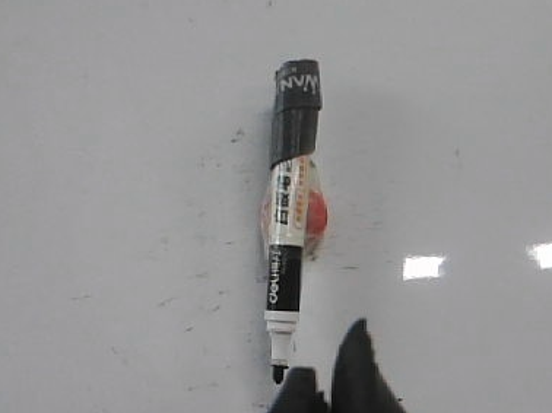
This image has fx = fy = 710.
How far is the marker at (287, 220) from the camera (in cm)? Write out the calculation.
Actual size: about 1.6 cm
Edges: (270, 220), (306, 222)
Size in the image = sqrt((306 - 270)^2 + (222 - 220)^2) = 36 px
Distance = focal length * actual size / size in the image = 710 * 1.6 / 36 = 31.6 cm
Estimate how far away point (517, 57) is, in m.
0.332
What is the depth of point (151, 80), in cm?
33.9
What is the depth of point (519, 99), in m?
0.331
